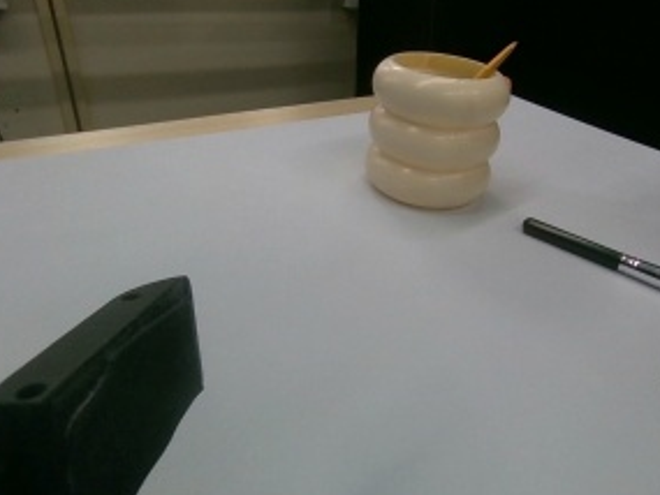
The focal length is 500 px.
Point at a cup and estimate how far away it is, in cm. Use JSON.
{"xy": [441, 107], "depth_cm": 34.2}
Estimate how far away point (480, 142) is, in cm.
36.7
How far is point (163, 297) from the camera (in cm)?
8.0
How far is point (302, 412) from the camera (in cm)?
21.8
